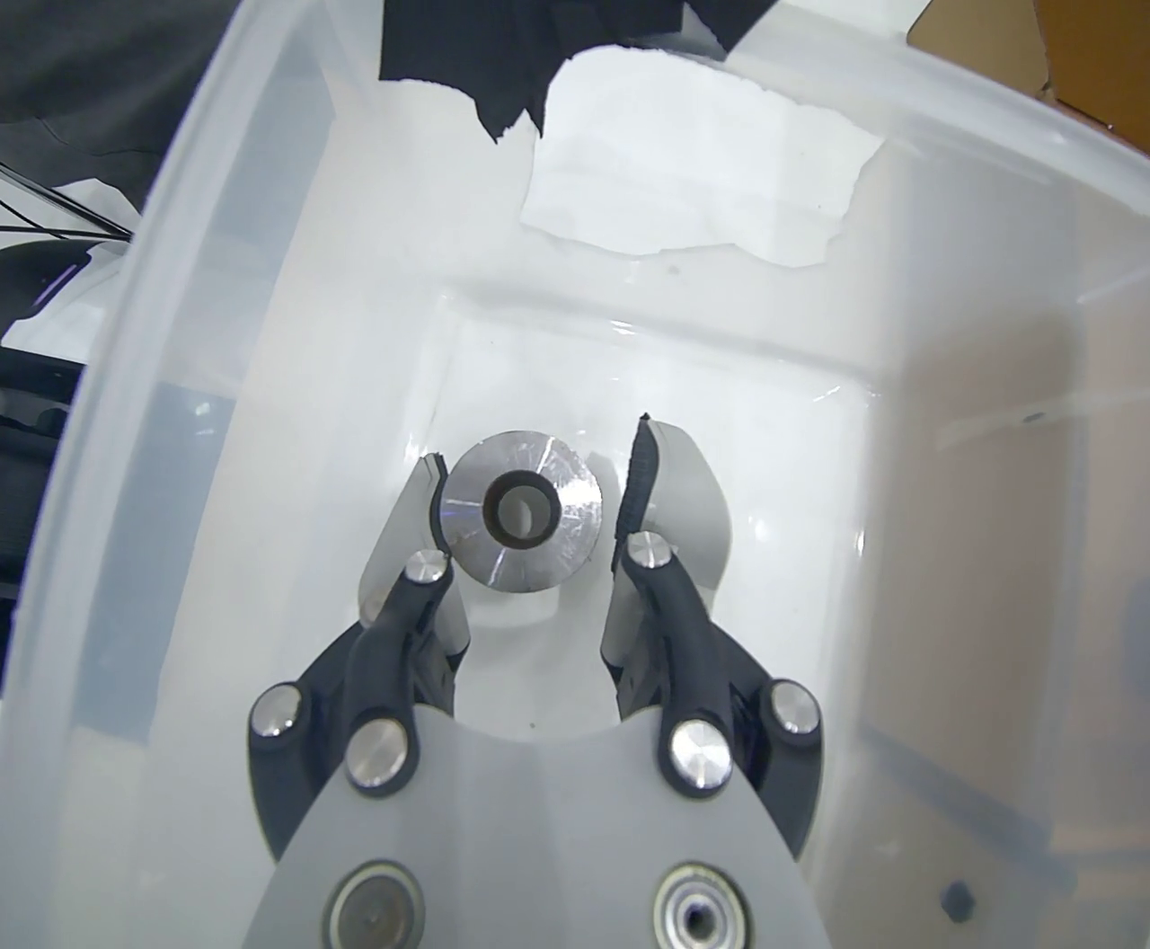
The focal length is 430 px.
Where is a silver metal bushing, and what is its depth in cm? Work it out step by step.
Location: (568, 529)
Edge pixels: (463, 455), (577, 569)
Apparent span = √((577 − 463)² + (569 − 455)²) = 161 px
True span ≈ 3.8 cm
Depth = focal length × true span ÷ apparent span = 430 × 3.8 ÷ 161 = 10.1 cm
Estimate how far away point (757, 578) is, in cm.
15.1
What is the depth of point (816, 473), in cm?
15.6
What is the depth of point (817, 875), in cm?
13.4
